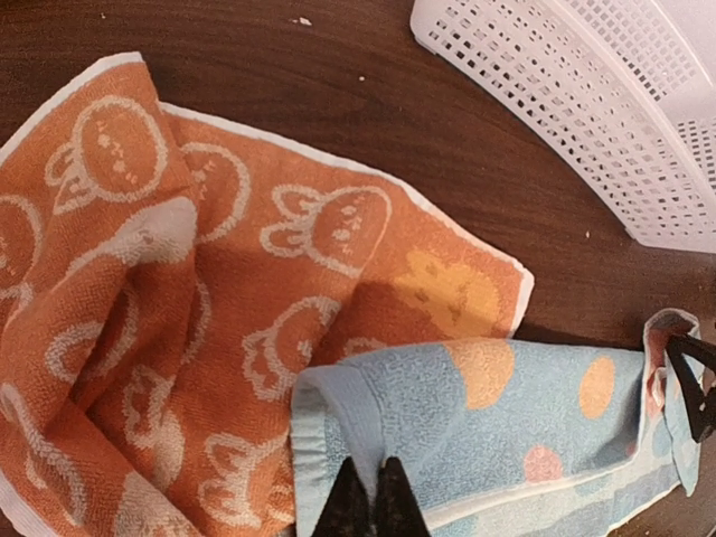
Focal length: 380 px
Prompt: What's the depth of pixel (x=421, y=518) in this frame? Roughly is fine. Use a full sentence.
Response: Pixel (x=421, y=518) has a depth from the camera of 6 centimeters.

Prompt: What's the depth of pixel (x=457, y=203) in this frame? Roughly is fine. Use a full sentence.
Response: Pixel (x=457, y=203) has a depth from the camera of 21 centimeters.

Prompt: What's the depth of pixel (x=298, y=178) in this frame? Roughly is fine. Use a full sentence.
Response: Pixel (x=298, y=178) has a depth from the camera of 18 centimeters.

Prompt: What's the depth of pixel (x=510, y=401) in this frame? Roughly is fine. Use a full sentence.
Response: Pixel (x=510, y=401) has a depth from the camera of 17 centimeters.

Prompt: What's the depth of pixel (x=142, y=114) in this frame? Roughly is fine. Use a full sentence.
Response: Pixel (x=142, y=114) has a depth from the camera of 13 centimeters.

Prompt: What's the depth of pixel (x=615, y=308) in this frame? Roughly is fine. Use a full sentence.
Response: Pixel (x=615, y=308) has a depth from the camera of 26 centimeters.

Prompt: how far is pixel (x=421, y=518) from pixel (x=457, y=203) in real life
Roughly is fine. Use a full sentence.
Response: The actual distance between pixel (x=457, y=203) and pixel (x=421, y=518) is close to 18 centimeters.

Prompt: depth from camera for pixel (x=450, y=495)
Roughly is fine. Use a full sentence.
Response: Along the camera's viewing axis, pixel (x=450, y=495) is 14 centimeters out.

